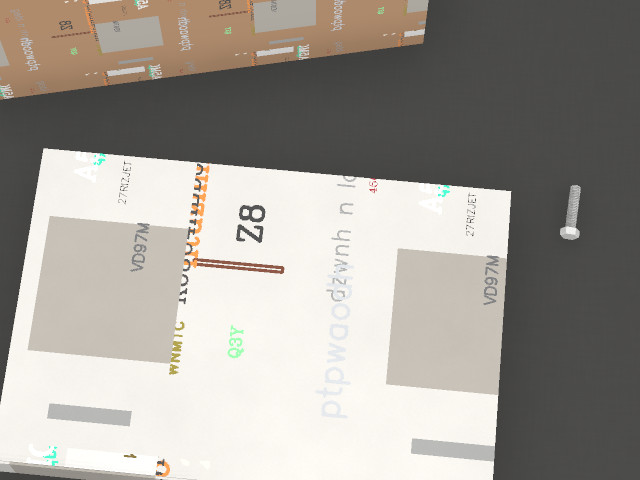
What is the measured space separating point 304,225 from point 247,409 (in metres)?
0.09

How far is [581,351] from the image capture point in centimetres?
77.6

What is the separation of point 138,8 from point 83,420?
18.4cm

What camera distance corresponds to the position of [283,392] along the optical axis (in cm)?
75.0

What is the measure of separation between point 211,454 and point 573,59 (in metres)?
0.26

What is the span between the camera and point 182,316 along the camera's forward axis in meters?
0.76

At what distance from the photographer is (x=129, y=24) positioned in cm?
76.8

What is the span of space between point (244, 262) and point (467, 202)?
106mm

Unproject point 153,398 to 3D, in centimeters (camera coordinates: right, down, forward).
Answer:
(-7.3, 7.0, 74.9)

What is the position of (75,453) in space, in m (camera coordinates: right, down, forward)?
(-0.106, 0.093, 0.740)

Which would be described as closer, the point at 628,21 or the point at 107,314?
the point at 107,314

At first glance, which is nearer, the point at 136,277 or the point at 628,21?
the point at 136,277

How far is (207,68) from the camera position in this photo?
2.692ft

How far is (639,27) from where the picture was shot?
834 mm

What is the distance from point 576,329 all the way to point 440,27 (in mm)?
166

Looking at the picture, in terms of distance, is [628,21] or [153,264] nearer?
[153,264]

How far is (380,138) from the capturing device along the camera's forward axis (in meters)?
0.81

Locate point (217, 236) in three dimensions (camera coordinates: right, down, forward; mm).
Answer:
(-47, -2, 776)

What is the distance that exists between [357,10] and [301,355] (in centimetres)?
16.3

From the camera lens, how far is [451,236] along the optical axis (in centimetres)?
77.6

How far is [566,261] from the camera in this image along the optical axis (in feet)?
2.60
